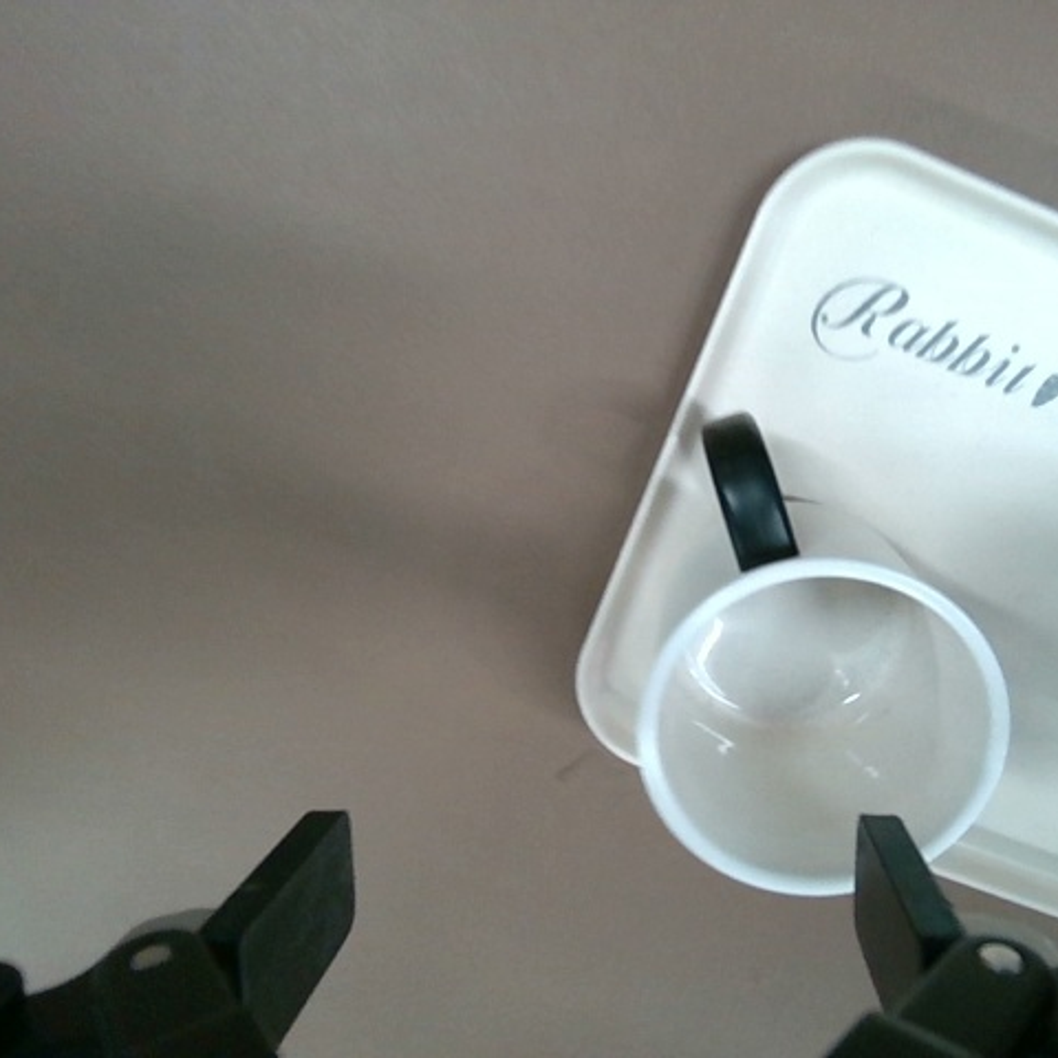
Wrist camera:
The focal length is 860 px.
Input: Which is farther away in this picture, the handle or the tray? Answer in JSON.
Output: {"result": "tray"}
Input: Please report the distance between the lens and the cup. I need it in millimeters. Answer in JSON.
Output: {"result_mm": 308}
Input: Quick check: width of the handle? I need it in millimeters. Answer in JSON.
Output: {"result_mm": 15}
